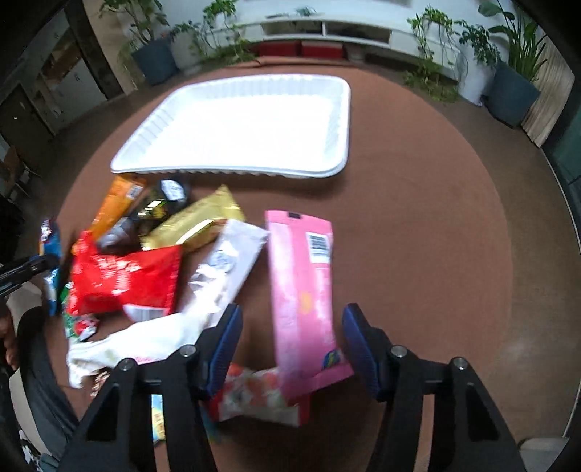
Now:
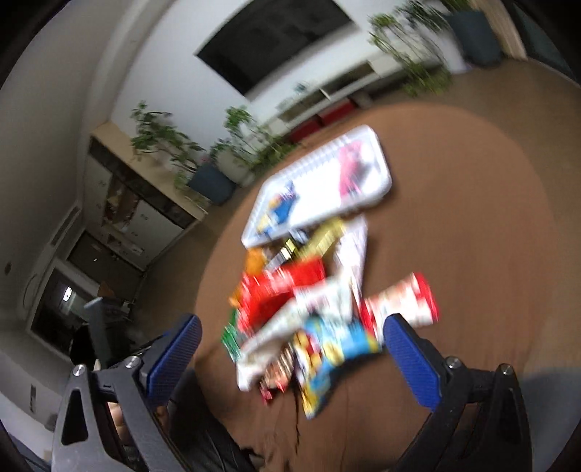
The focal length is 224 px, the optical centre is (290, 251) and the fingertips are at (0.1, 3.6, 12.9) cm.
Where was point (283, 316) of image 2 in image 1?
[102, 345]
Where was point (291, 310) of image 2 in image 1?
[109, 345]
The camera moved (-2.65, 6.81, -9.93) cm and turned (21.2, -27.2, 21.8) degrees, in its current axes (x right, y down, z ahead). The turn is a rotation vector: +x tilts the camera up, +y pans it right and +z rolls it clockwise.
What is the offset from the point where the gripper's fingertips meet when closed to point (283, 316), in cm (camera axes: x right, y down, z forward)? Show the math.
Match in image 1: (102, 345)
Lens distortion: too large to triangulate
Depth ≈ 19.9 cm
Right of the camera ≈ -0.6 cm
Down from the camera ≈ 6.0 cm
From the fingertips = (right, down, depth) - fingertips = (-0.6, 6.0, 19.9) - (0.1, 3.6, 12.9) = (-0.7, 2.4, 7.0) cm
Is that point where the fingertips would close? no
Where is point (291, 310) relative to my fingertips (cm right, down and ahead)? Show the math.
Match in image 1: (109, 345)
Lens distortion: too large to triangulate
Depth ≈ 19.7 cm
Right of the camera = (x - centre x) * depth / focal length = (291 - 290) * 19.7 / 224 = 0.1 cm
Down from the camera = (y - centre y) * depth / focal length = (310 - 251) * 19.7 / 224 = 5.2 cm
From the fingertips = (right, down, depth) - fingertips = (0.1, 5.2, 19.7) - (0.1, 3.6, 12.9) = (0.0, 1.6, 6.8) cm
Is that point where the fingertips would close? no
